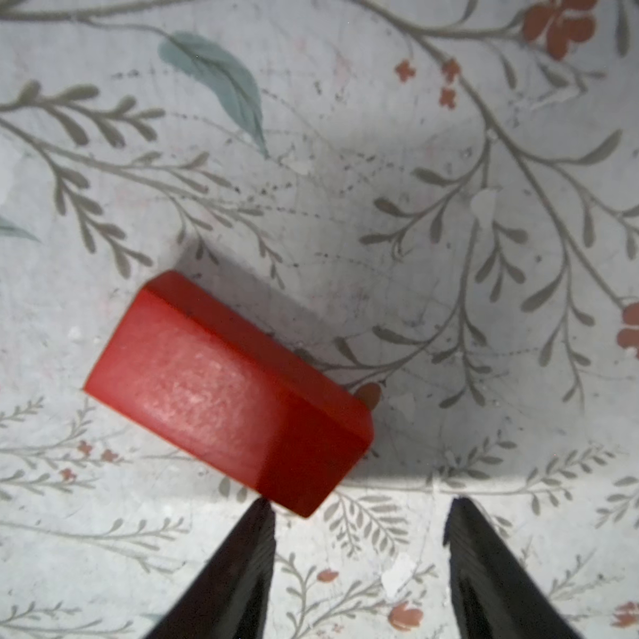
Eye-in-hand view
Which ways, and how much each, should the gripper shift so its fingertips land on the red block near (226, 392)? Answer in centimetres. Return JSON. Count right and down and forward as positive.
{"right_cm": -3.2, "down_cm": -3.8, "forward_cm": 0.1}
